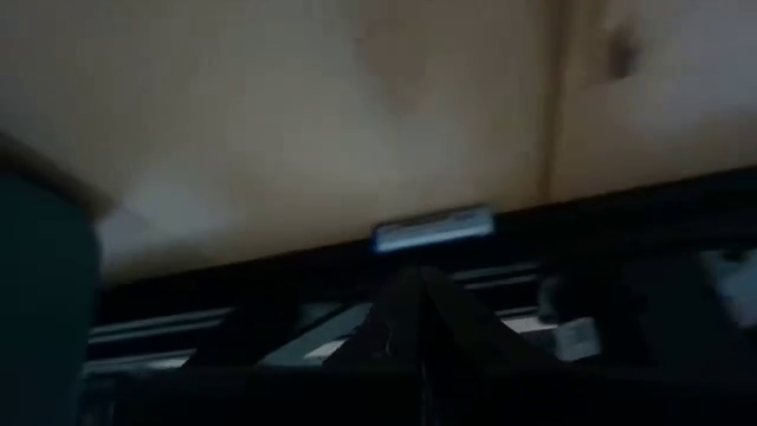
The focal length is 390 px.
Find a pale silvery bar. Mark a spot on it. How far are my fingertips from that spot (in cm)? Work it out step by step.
Where the fingertips would meet: at (418, 281), depth ≈ 10.9 cm
Pale silvery bar: at (432, 230), depth ≈ 13.2 cm
Forward = object depth - fingertip depth = 13.2 - 10.9 = 2.3 cm
Right of the fingertips ≈ 0.7 cm
Down from the fingertips ≈ -1.4 cm
Straight-line distance = √(forward² + right² + down²) = √(2.3² + 0.7² + (-1.4)²) = 2.8 cm
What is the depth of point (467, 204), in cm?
12.8
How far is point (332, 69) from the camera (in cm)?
8.4
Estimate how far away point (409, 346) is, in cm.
6.2
